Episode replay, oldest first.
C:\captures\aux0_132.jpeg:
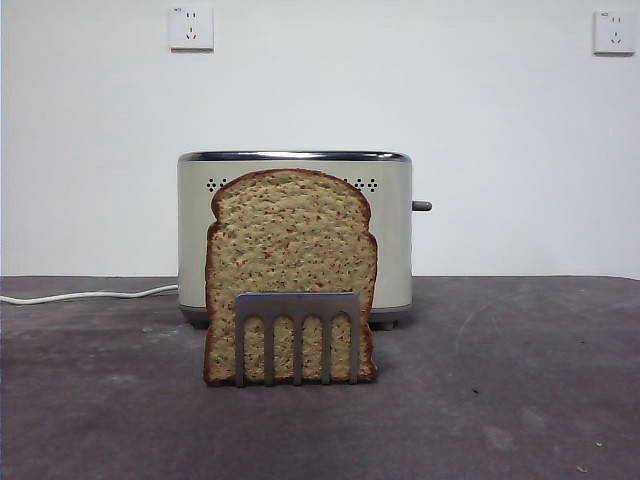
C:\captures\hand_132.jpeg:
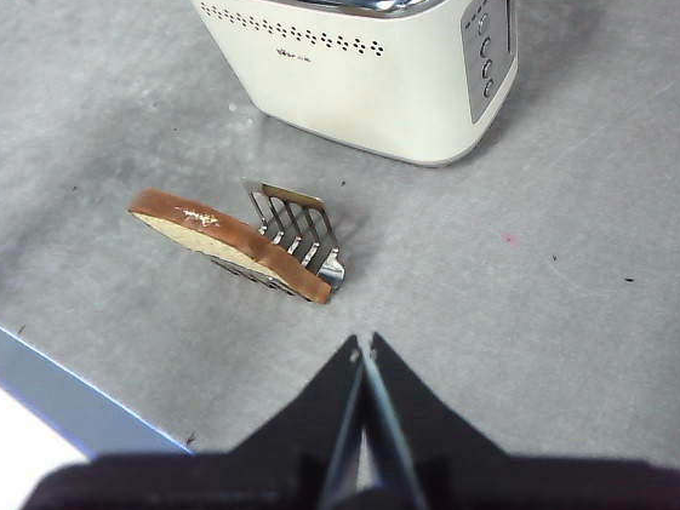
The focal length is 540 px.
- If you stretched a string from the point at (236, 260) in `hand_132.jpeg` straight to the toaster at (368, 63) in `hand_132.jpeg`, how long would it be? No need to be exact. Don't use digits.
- One hundred sixty-six millimetres
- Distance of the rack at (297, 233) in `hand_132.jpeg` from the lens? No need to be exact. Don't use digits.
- Four hundred eighty-three millimetres
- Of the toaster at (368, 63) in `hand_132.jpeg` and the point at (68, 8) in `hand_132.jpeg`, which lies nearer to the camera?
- The toaster at (368, 63) in `hand_132.jpeg`
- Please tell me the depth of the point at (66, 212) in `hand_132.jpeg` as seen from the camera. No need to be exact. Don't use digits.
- Five hundred eighty-eight millimetres
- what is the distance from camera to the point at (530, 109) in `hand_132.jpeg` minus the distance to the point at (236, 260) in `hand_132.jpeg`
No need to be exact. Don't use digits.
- Eighty-five millimetres
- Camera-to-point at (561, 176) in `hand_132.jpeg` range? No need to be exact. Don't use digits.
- Four hundred forty-two millimetres
